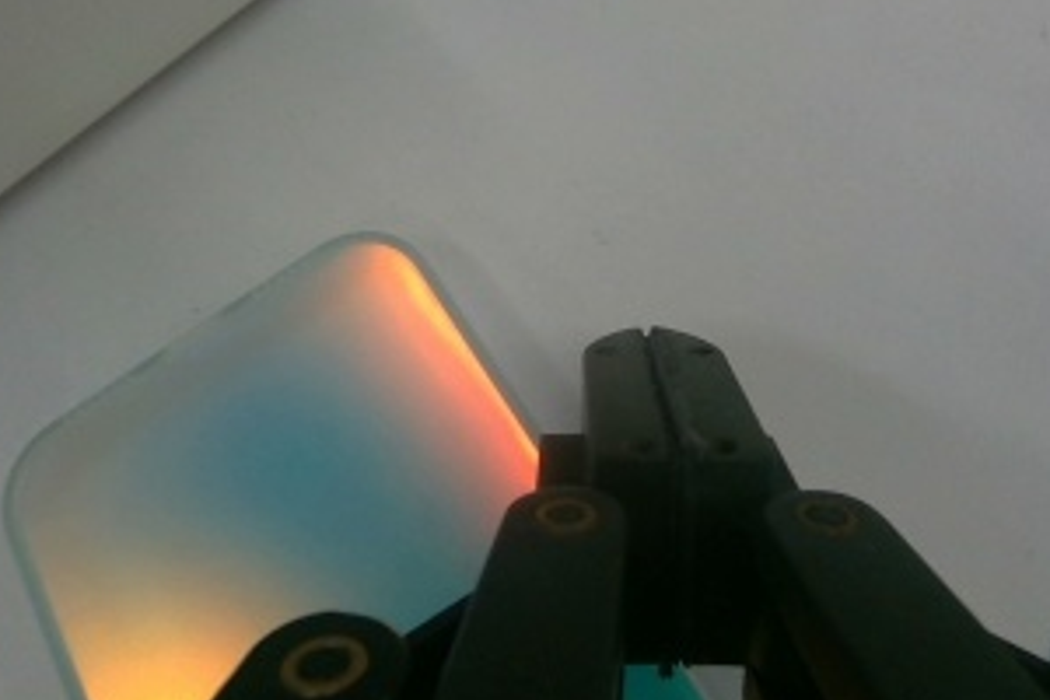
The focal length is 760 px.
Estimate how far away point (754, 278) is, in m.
0.122
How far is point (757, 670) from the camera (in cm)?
7.4
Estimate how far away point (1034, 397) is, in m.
0.114
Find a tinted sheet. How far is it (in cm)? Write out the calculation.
Pixel: (271, 498)
Endpoints: (50, 640), (480, 365)
Size in pixels = sqrt((480 - 50)^2 + (640 - 365)^2) = 510 px
Physical size ≈ 7.6 cm
Distance from the camera = focal length * physical size / size in pixels = 760 * 7.6 / 510 = 11.3 cm
